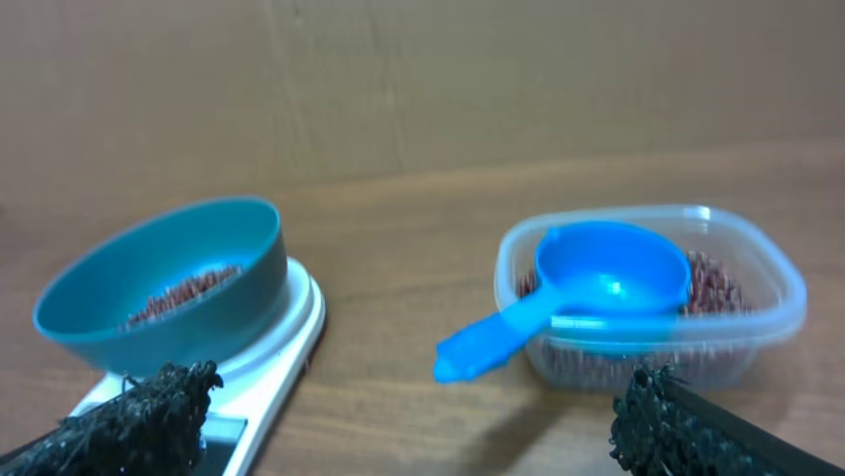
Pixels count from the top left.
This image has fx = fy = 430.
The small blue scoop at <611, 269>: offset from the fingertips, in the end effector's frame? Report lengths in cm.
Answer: 13.0 cm to the right, 7.0 cm down, 18.4 cm forward.
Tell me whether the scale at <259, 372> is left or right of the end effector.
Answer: Left.
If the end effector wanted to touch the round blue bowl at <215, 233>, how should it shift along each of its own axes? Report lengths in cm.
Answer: 18.6 cm to the left, 8.8 cm down, 27.9 cm forward.
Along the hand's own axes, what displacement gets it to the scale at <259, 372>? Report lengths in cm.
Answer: 11.5 cm to the left, 14.3 cm down, 16.3 cm forward.
